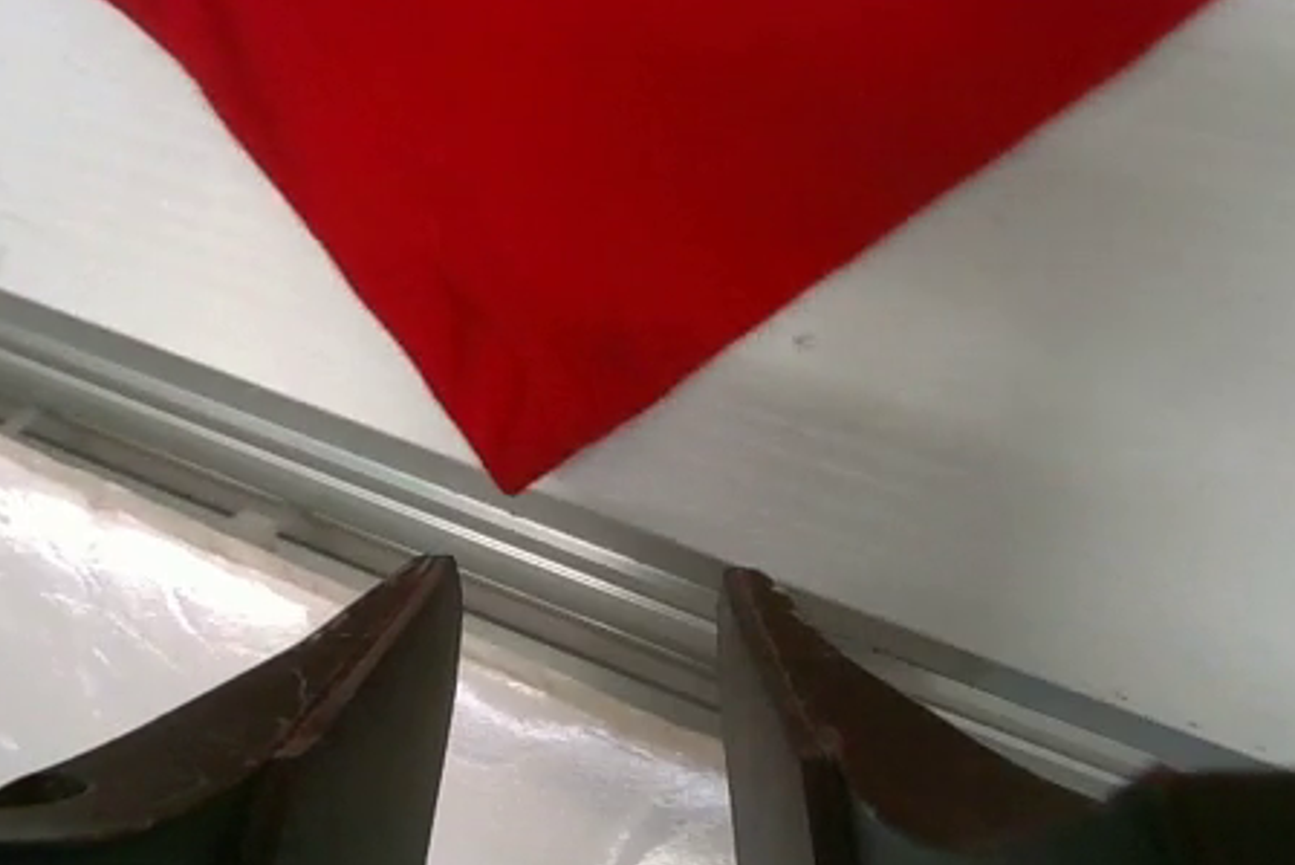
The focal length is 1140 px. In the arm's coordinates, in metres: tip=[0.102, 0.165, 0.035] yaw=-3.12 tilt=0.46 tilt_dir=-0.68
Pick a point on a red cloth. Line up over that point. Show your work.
Red cloth: at (594, 44)
Where the gripper would land: (654, 481)
Offset right in the picture ≈ -0.006 m
Offset up in the picture ≈ 0.064 m
Picture right, in the arm's axes = (cos(yaw), sin(yaw)) = (cos(-3.12), sin(-3.12)) = (-1.000, -0.022)
Picture up, in the arm's axes = (-sin(yaw), cos(yaw)) = (0.022, -1.000)
Move = offset right * picture right + offset up * picture up = -0.006 * (-1.000, -0.022) + 0.064 * (0.022, -1.000) = (0.007, -0.064) m
Target = tip + move = (0.102, 0.165) + (0.007, -0.064) = (0.109, 0.101) m
Length of the move = sqrt(0.007^2 + (-0.064)^2) = 0.064 m
Lined up to begin with (within 0.02 m)? 0.064 >= 0.02, so no
